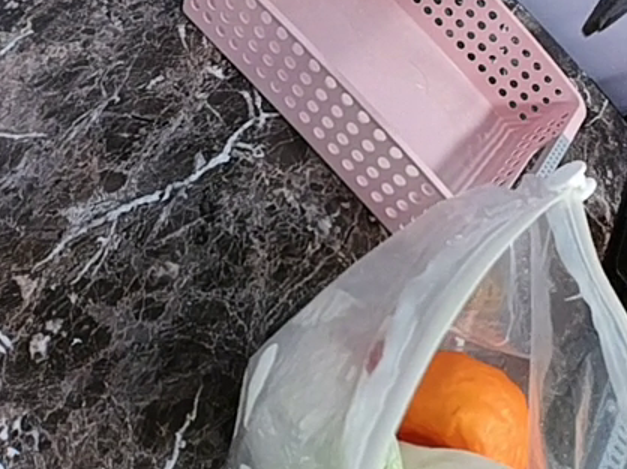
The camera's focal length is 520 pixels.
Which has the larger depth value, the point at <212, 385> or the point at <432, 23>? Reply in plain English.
It would be the point at <432, 23>.
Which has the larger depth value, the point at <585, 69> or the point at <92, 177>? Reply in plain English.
It would be the point at <585, 69>.
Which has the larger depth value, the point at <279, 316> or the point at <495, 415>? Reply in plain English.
It would be the point at <279, 316>.
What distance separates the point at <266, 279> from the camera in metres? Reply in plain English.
It's roughly 0.328 m from the lens.
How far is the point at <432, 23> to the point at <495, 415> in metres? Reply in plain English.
Looks like 0.378 m.
